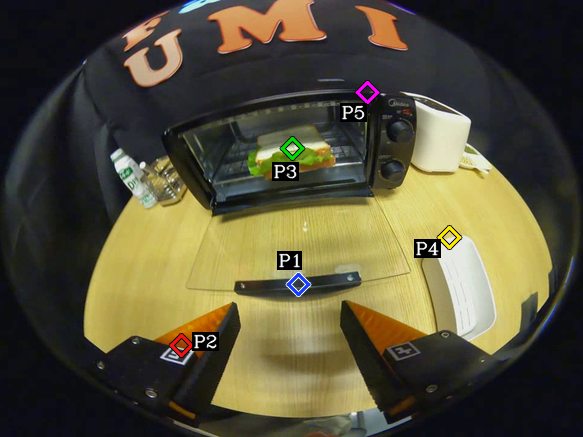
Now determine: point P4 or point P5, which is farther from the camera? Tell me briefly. Point P4, I'd say.
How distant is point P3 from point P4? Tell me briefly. About 27.7cm.
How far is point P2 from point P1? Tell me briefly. roughly 16.5cm
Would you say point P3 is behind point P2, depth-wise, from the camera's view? Yes
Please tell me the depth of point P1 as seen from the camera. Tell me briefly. Its depth is about 22.3cm.
